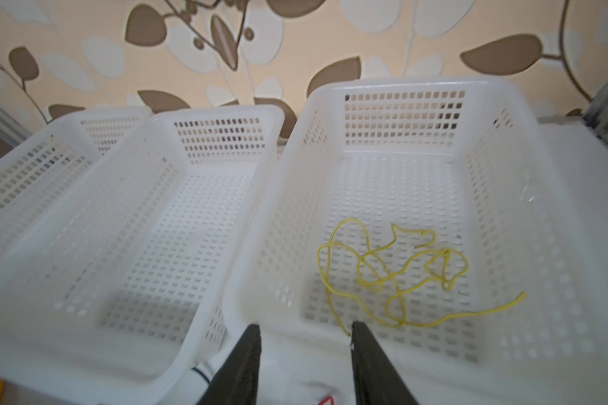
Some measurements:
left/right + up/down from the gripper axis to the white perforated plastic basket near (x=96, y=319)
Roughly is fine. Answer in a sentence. You'd move 27 centimetres left and 18 centimetres down.
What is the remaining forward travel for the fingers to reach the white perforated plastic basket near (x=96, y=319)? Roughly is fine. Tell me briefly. Something like 15 centimetres.
